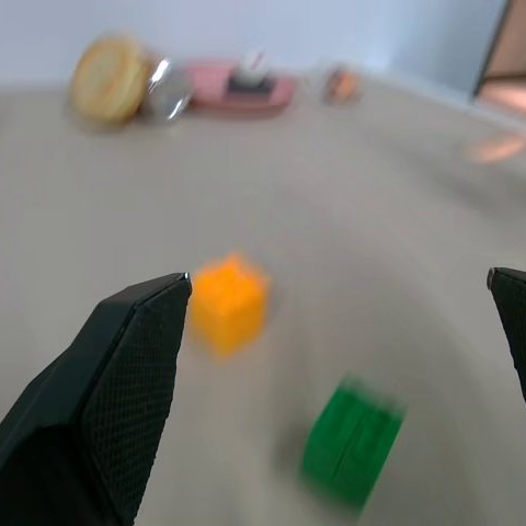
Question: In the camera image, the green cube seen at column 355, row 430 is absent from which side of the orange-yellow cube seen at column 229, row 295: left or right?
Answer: Left

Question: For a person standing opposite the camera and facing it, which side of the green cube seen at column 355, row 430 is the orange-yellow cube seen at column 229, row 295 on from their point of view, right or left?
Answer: Right

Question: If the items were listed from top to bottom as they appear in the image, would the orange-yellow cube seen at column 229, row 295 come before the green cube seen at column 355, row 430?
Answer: Yes

